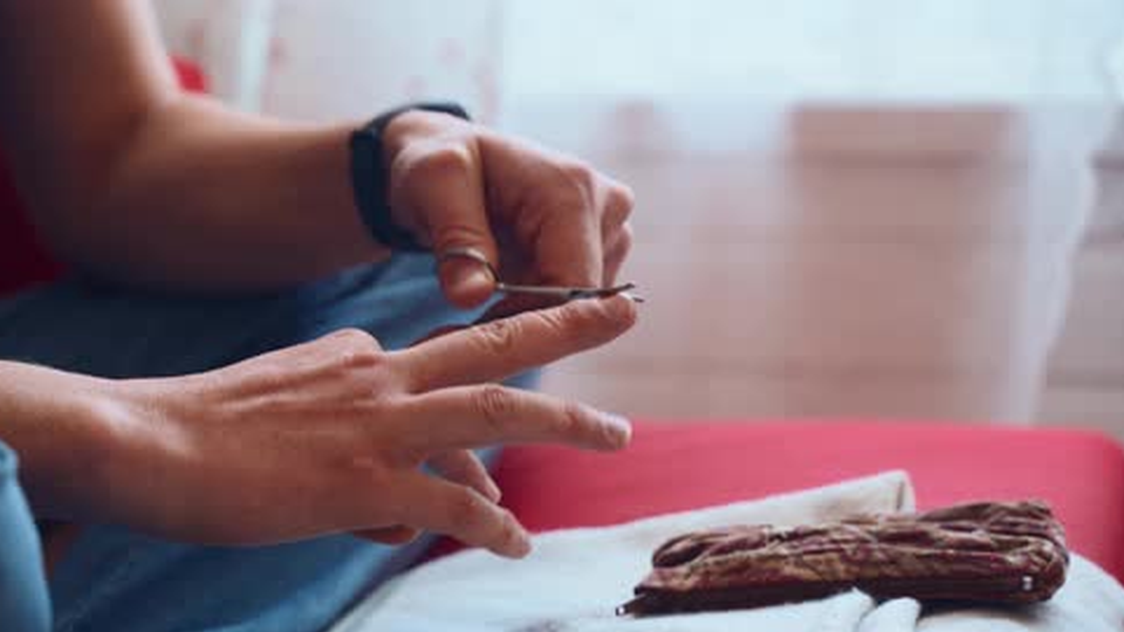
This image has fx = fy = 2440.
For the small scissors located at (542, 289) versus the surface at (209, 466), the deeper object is the small scissors located at (542, 289).
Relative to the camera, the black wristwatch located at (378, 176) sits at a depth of 42 inches.
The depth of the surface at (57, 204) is 46 inches.
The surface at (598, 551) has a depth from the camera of 40 inches.
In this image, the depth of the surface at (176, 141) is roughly 45 inches.
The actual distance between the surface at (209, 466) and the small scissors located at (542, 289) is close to 7 inches.
